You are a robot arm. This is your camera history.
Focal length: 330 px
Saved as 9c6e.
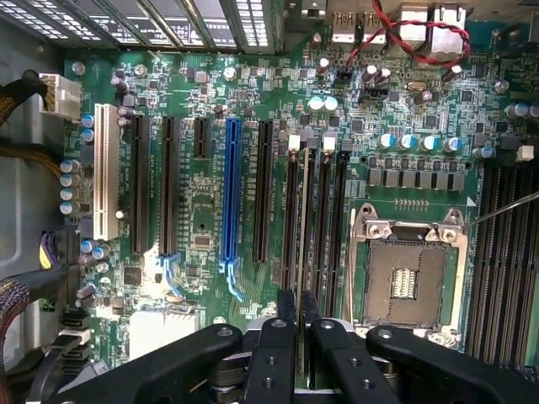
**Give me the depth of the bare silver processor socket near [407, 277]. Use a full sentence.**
Relative to the camera, the bare silver processor socket near [407, 277] sits at a depth of 214 millimeters.

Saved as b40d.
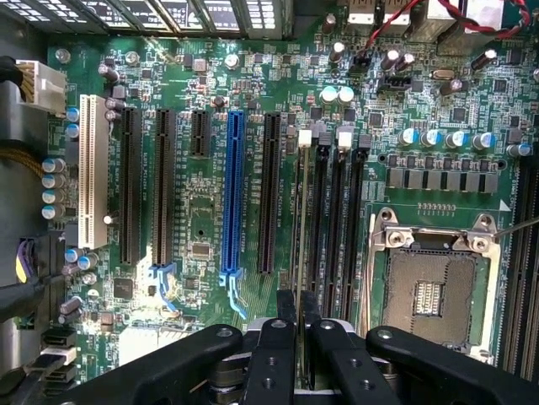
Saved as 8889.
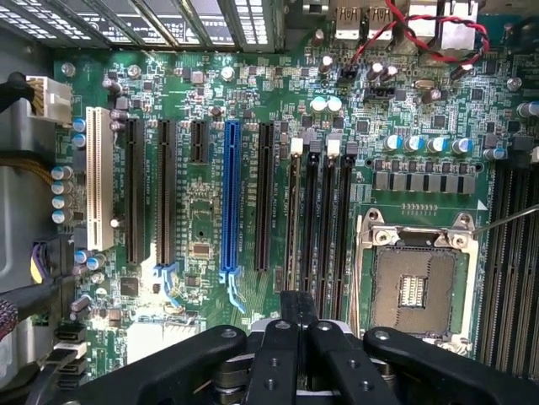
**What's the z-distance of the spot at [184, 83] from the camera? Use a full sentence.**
From the viewpoint of this photo, the spot at [184, 83] is 199 millimeters away.

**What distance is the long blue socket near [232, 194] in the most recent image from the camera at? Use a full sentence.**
Looking through the camera, the long blue socket near [232, 194] in the most recent image is about 199 millimeters away.

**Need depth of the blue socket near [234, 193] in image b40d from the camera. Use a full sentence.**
The distance from the camera to the blue socket near [234, 193] in image b40d is 185 millimeters.

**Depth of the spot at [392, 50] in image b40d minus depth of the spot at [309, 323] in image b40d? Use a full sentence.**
Relative to the camera, the spot at [392, 50] in image b40d is deeper than the spot at [309, 323] in image b40d by 51 millimeters.

